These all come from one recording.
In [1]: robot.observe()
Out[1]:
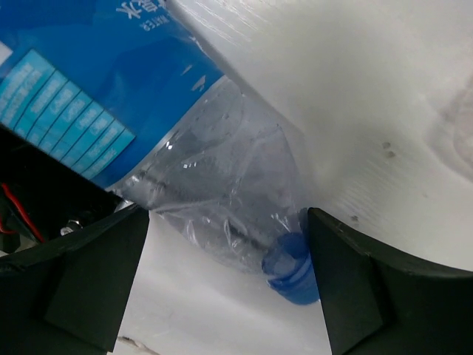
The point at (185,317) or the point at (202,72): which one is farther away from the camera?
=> point at (185,317)
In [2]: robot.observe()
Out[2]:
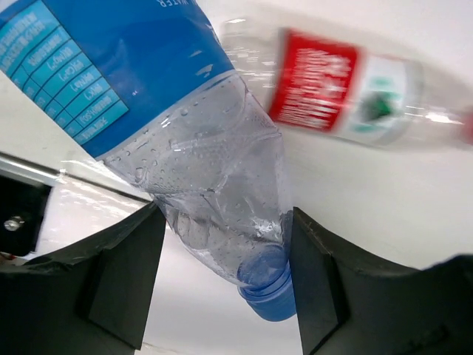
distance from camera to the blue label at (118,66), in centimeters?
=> 8.1
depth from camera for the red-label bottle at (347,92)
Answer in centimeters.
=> 18.9
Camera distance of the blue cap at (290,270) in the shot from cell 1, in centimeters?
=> 14.3
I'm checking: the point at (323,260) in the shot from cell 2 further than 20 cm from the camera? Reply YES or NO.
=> NO
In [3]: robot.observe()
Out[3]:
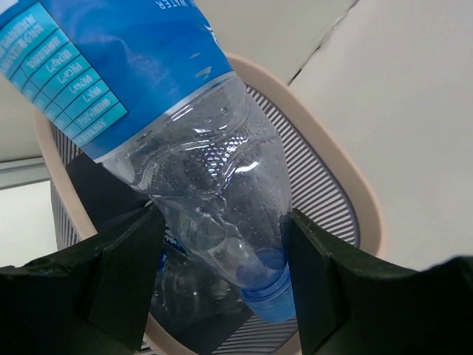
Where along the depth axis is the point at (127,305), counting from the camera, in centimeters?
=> 9.9
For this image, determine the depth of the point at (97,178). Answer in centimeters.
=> 31.3
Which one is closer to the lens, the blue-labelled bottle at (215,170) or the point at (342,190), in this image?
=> blue-labelled bottle at (215,170)
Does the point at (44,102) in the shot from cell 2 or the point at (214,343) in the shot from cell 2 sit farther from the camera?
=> point at (214,343) in the shot from cell 2
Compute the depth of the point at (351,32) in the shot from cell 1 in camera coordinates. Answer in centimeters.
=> 11.6
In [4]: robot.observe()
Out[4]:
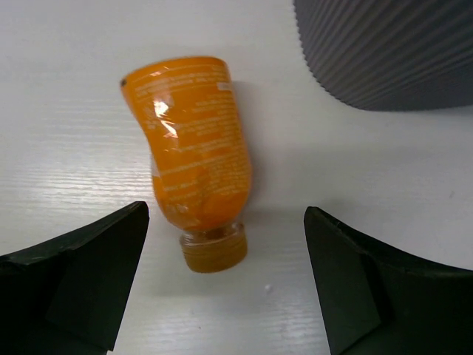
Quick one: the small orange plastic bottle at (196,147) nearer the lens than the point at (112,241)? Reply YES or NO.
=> NO
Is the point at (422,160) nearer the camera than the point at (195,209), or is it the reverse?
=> point at (195,209)
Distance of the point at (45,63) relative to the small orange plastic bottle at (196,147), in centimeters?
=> 13.7
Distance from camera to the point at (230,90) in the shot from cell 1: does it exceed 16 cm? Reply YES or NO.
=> NO
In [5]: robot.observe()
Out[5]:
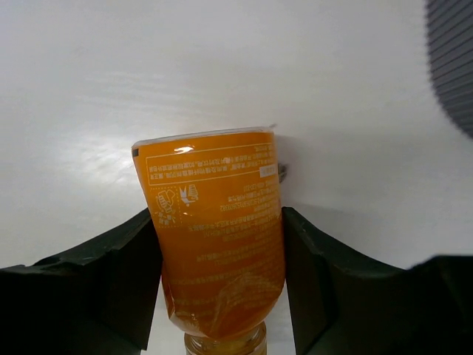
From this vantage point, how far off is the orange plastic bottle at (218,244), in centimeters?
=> 10.3
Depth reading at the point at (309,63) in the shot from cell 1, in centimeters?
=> 12.4
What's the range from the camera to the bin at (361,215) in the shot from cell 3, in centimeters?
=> 27.6
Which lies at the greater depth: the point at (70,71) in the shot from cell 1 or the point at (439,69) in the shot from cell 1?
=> point at (439,69) in the shot from cell 1
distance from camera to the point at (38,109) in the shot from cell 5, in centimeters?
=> 16.8
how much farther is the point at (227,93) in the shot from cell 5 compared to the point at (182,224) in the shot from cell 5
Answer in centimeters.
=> 6.4
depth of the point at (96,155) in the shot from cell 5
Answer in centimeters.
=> 16.8
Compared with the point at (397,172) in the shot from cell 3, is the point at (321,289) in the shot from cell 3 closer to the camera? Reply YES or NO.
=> YES
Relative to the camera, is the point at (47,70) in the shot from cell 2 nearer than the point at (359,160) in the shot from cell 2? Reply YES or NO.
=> YES
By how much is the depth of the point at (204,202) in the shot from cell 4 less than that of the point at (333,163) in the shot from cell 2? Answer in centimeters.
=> 11.5
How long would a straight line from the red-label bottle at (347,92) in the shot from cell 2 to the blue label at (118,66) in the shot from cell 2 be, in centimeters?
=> 15.4
